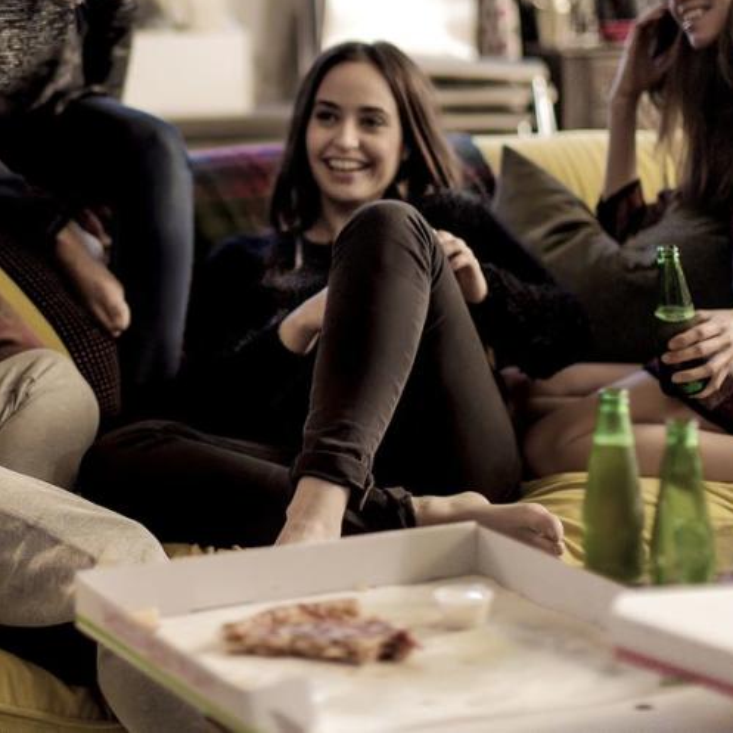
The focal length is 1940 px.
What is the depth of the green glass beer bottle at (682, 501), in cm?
150.8
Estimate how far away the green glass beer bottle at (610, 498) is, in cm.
152.6
